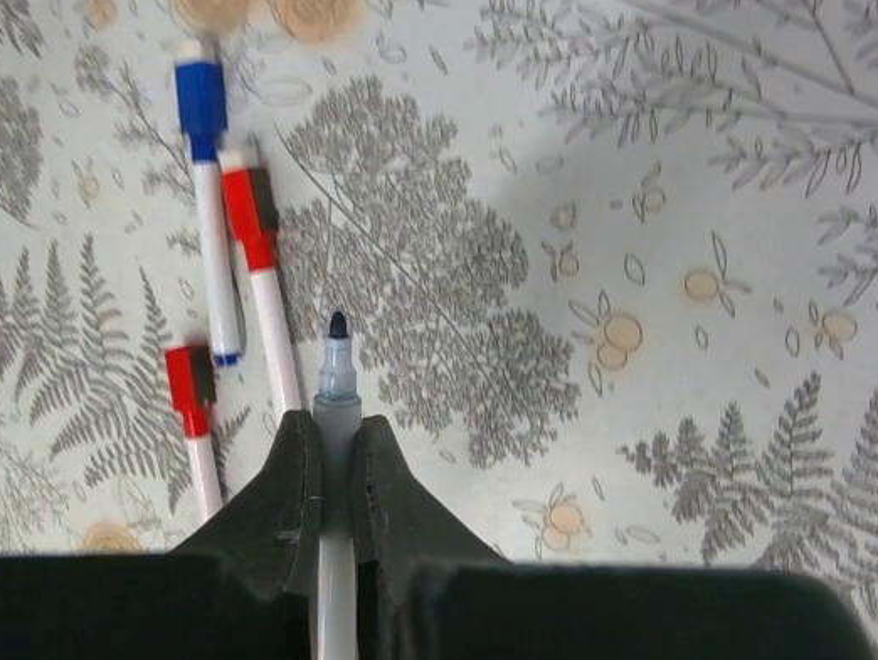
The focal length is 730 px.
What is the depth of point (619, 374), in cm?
21.0
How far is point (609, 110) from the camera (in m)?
0.200
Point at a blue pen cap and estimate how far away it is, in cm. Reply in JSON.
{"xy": [199, 68], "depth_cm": 24.3}
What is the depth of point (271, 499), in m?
0.096
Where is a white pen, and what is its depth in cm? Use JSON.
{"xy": [253, 214], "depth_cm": 24.1}
